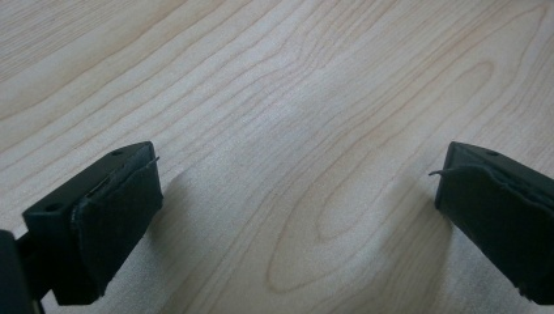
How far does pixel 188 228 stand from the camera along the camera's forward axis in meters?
0.09

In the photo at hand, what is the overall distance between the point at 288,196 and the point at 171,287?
4.6 centimetres

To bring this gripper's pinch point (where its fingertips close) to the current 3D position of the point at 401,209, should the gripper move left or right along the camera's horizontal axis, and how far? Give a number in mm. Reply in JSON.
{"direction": "right", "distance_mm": 33}

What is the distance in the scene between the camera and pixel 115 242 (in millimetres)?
66

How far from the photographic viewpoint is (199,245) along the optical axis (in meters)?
0.09

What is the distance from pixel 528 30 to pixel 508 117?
51mm

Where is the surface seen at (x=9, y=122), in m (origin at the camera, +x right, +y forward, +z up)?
(-0.102, 0.107, 0.013)

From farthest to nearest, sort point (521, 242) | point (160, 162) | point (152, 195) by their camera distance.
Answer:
point (160, 162), point (152, 195), point (521, 242)

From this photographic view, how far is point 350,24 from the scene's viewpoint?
0.13 metres

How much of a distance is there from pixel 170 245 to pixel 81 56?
0.09 m

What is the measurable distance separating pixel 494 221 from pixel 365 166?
0.139 feet

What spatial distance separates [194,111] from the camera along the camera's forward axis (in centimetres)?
11.0

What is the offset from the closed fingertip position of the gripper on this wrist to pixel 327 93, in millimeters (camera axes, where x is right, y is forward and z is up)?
(10, 3, 28)

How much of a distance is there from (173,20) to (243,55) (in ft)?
0.13

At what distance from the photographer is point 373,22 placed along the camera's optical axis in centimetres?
13.0

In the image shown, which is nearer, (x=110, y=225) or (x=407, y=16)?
(x=110, y=225)

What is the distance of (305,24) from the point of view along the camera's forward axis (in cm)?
12.9

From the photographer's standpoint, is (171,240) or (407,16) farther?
(407,16)

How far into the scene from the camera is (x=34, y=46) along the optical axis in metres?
0.12

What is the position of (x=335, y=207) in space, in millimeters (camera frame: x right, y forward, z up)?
(20, 97, -17)

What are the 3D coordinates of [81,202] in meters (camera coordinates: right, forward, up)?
(-0.040, 0.057, -0.009)

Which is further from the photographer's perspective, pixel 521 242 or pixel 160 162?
pixel 160 162

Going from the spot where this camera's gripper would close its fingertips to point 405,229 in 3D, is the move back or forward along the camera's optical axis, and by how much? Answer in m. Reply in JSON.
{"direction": "back", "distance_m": 0.017}

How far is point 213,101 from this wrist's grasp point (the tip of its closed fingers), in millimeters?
42

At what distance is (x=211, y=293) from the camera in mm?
86

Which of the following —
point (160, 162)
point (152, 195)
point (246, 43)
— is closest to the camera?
point (152, 195)

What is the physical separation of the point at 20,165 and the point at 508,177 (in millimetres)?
150
